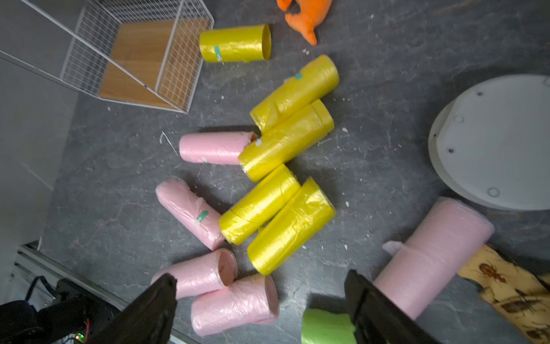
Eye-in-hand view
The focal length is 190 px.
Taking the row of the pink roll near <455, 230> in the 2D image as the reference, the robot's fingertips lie below it.
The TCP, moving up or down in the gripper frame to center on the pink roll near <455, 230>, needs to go 5.4 centimetres down.
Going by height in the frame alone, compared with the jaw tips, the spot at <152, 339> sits lower.
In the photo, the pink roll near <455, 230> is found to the right of the gripper.
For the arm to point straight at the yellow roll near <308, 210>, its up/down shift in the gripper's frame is 6.5 centimetres down.
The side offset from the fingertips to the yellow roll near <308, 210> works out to 5.4 centimetres to the right.
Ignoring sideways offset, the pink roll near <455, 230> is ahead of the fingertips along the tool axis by 9.6 centimetres.
